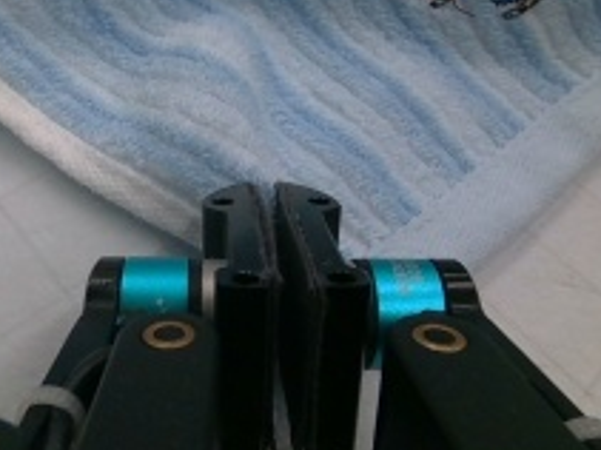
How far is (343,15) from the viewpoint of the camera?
0.497 ft

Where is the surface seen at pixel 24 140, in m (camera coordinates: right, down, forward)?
(-0.056, -0.017, 0.119)

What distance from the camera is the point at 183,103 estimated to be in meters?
0.11

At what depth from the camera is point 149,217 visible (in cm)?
11.2

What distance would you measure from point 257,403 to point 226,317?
1.2cm

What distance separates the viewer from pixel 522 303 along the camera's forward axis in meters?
0.13

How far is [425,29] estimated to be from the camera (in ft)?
0.51

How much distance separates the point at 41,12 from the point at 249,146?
0.198 ft

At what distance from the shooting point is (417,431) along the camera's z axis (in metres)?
0.07

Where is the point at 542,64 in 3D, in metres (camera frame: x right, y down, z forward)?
(0.059, -0.040, 0.162)

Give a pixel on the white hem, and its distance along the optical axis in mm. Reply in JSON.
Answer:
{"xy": [29, 135], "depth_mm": 117}

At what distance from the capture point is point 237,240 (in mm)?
85

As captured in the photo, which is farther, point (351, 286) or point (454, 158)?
point (454, 158)

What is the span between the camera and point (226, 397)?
0.257 ft

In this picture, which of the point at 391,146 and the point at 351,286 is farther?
the point at 391,146

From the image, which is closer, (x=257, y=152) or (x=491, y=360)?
(x=491, y=360)

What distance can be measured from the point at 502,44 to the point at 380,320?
0.10 metres

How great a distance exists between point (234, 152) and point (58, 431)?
0.06 metres
